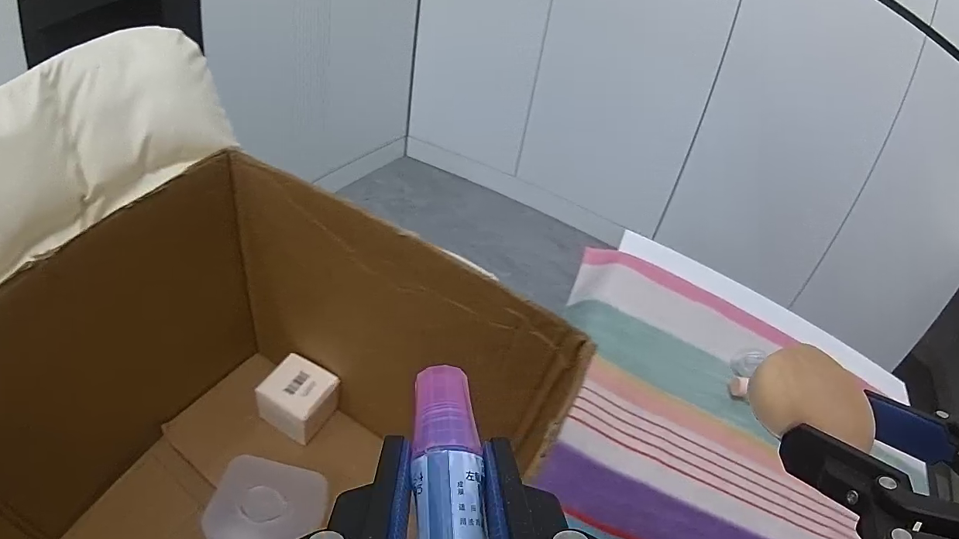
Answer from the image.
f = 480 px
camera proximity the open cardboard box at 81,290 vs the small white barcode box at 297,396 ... The open cardboard box.
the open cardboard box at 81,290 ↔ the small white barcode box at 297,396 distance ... 18.7 cm.
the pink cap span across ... 1.5 cm.
